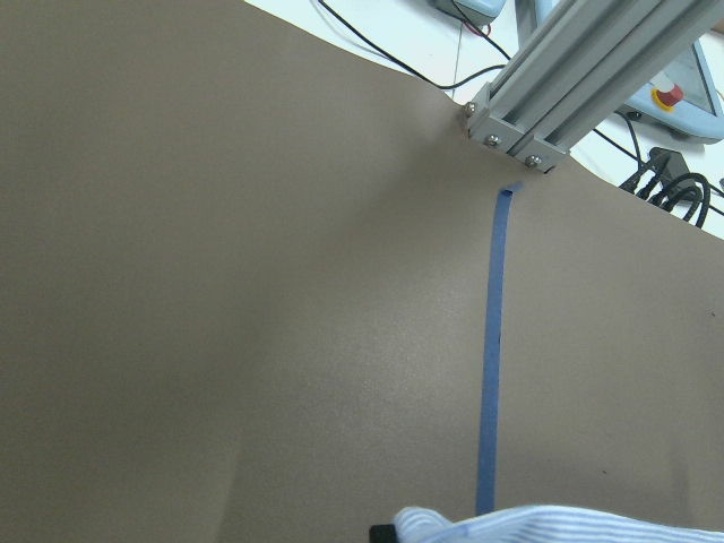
Does the spot at [117, 106] appear closer to the camera than the spot at [282, 456] in this picture? Write 1 for yes and 0 for no.
Answer:
0
What's the z-distance of the spot at [531, 339] from the camera, in metres?
Answer:
0.296
closer to camera: the spot at [453, 242] or the spot at [373, 439]?
Answer:
spot at [373, 439]
Depth estimate for the spot at [387, 45], please. [metres]
Answer:
0.530
The spot at [465, 481] — depth, in metres?
Answer:
0.241
What distance is there between the spot at [373, 439] and the spot at [387, 45], in metres?
Answer:
0.425
